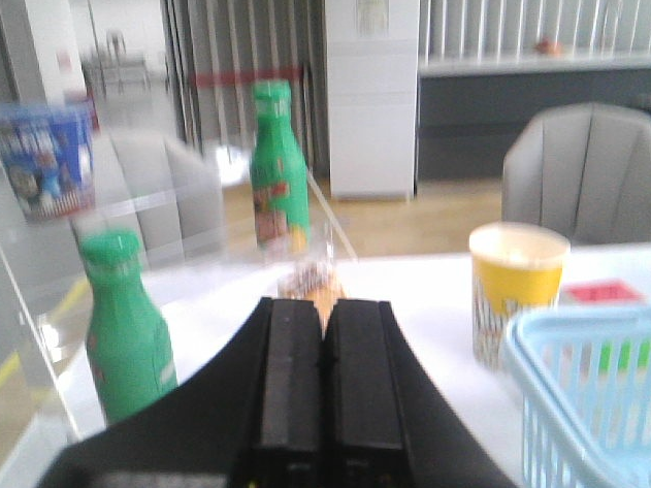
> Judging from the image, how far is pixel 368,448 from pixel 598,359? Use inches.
20.0 inches.
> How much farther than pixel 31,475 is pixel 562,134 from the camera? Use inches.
43.2 inches.
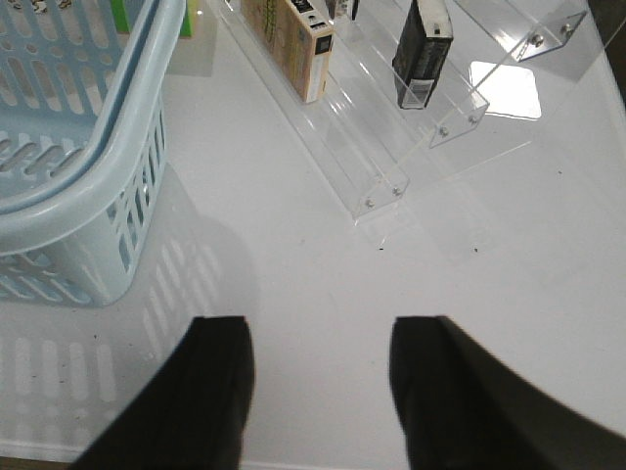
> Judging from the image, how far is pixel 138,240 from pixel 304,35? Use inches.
9.1 inches.
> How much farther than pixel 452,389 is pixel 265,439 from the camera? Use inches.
9.7 inches.
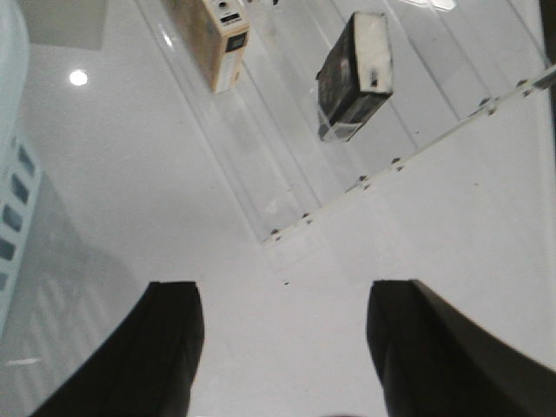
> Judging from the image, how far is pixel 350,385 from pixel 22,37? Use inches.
12.8 inches.
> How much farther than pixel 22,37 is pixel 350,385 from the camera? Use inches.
6.8 inches.
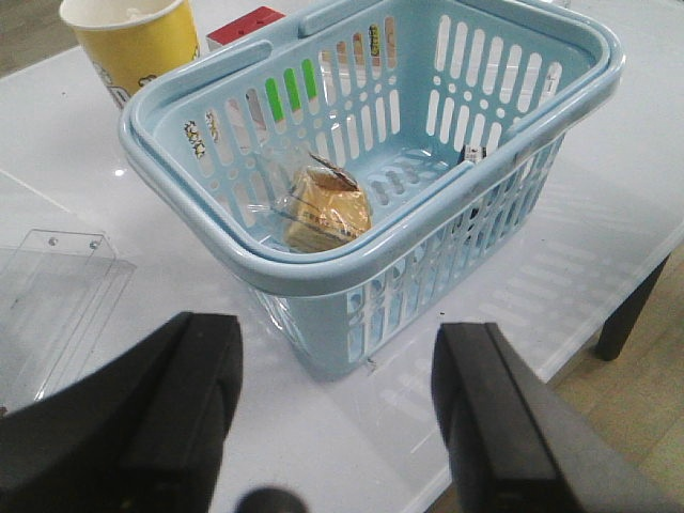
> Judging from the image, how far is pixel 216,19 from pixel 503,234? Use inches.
23.3 inches.
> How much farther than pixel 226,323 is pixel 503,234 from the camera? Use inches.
14.1 inches.
